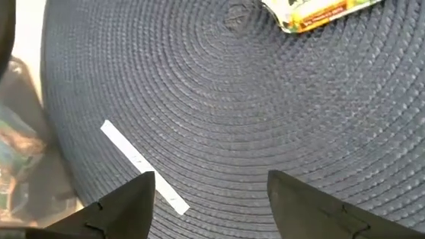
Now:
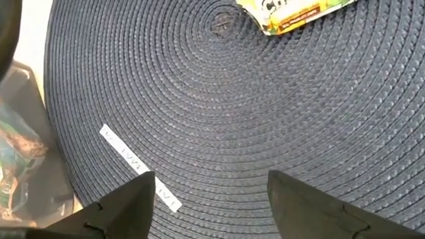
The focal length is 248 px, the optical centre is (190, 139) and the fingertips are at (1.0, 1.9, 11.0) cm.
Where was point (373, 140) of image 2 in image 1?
[395, 148]
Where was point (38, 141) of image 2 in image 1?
[35, 138]
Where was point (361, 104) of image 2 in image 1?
[383, 109]
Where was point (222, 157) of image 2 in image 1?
[232, 160]
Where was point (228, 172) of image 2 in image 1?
[239, 175]
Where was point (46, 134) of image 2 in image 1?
[44, 130]
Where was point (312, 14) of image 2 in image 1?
[337, 11]
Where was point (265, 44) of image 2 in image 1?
[282, 41]
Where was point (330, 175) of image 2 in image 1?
[348, 182]
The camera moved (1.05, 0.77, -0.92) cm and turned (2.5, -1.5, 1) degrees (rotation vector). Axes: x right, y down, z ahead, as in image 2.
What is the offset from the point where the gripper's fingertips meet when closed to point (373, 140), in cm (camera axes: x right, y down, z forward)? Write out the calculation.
Match in image 1: (395, 148)
Lens distortion: small
With the camera's turn undone = (395, 148) rotated by (-2.5, 1.5, -1) degrees = (407, 155)
Shift in x = 407 − 373 = 34 px
Pixels from centre = 407 − 190 = 217 px
Depth = (focal length × move right − pixels from centre × move ahead) ÷ shift = (248 × 1.05 − 217 × (-0.92)) ÷ 34 = (260.4 − (-199.64)) ÷ 34 = 460.04 ÷ 34 = 13.5 cm
Right of the camera = (x − centre x) × depth ÷ focal length = (373 − 190) × 13.5 ÷ 248 = 10.0 cm
Down from the camera = (y − centre y) × depth ÷ focal length = (140 − 139) × 13.5 ÷ 248 = 0.1 cm
Offset = (right, down, depth) − fingertips = (10.0, 0.1, 13.5) − (1.0, 1.9, 11.0) = (9.0, -1.8, 2.5) cm
Between the fingers? no
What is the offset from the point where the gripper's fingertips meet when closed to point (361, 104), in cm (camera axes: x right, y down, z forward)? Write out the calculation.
Match in image 1: (383, 109)
Lens distortion: small
With the camera's turn undone = (383, 109) rotated by (-2.5, 1.5, -1) degrees = (392, 116)
Shift in x = 392 − 361 = 31 px
Pixels from centre = 392 − 190 = 202 px
Depth = (focal length × move right − pixels from centre × move ahead) ÷ shift = (248 × 1.05 − 202 × (-0.92)) ÷ 31 = (260.4 − (-185.84)) ÷ 31 = 446.24 ÷ 31 = 14.4 cm
Right of the camera ≈ 10.1 cm
Down from the camera ≈ -2.1 cm
Offset = (right, down, depth) − fingertips = (10.1, -2.1, 14.4) − (1.0, 1.9, 11.0) = (9.1, -4.0, 3.4) cm
Between the fingers? no
